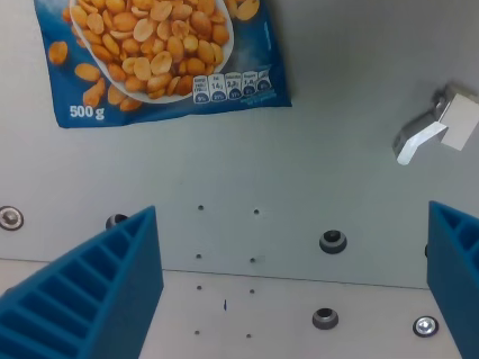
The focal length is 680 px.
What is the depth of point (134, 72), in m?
0.386
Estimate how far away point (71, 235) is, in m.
0.449
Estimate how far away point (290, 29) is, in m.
0.395
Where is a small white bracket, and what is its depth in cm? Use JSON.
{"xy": [454, 115], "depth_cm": 39.7}
